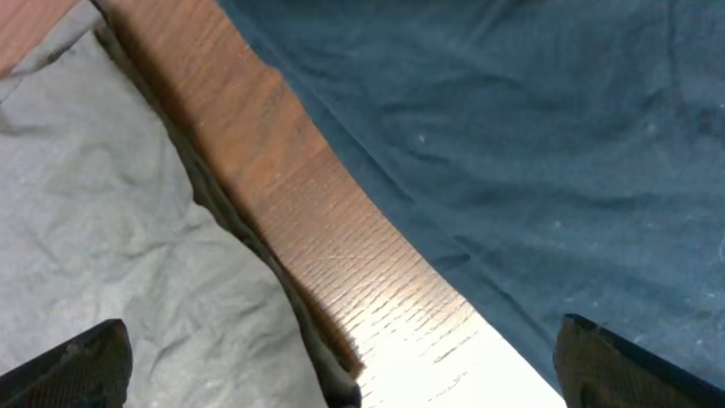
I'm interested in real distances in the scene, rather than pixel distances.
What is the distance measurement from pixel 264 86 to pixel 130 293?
6.79 inches

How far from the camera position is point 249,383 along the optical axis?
290 mm

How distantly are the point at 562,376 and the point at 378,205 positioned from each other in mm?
161

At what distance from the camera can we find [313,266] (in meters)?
0.267

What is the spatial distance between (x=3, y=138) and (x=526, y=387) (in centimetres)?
38.0

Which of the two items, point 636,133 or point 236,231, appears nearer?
point 636,133

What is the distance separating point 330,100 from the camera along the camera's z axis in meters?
0.241

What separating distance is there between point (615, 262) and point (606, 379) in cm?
18.3

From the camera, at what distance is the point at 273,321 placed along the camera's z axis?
0.911 ft

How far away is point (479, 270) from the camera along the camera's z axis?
24.8 cm

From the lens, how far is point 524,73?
0.741 ft

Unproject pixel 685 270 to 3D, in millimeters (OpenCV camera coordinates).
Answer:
(169, 35, 233)

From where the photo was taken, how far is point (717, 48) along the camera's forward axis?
0.211 metres

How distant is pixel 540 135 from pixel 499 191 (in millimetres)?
36

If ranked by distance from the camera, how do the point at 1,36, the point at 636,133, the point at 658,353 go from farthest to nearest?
1. the point at 1,36
2. the point at 658,353
3. the point at 636,133

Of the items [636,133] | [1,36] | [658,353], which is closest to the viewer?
[636,133]

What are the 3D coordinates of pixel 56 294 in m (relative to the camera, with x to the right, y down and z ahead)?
(-0.223, 0.066, 0.301)

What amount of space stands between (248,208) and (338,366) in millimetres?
114

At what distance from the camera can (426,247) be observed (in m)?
0.249

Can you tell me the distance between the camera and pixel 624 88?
0.220m

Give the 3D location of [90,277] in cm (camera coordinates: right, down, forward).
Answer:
(-19.2, 5.2, 29.3)

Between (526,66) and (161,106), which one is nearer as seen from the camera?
(526,66)
